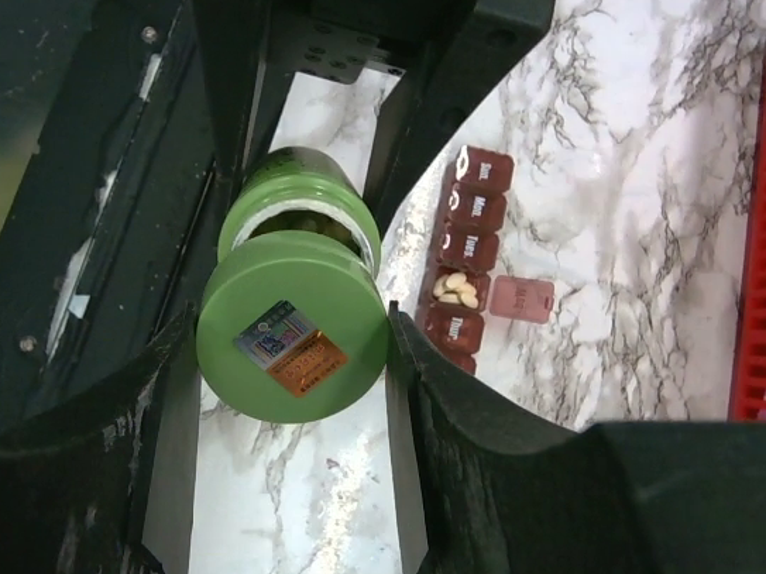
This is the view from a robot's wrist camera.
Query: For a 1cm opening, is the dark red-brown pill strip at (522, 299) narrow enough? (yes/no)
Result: No
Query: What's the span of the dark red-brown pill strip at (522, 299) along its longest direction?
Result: About 3.9cm
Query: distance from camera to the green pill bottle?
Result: About 13.7cm
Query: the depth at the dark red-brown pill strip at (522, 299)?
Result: About 36.2cm
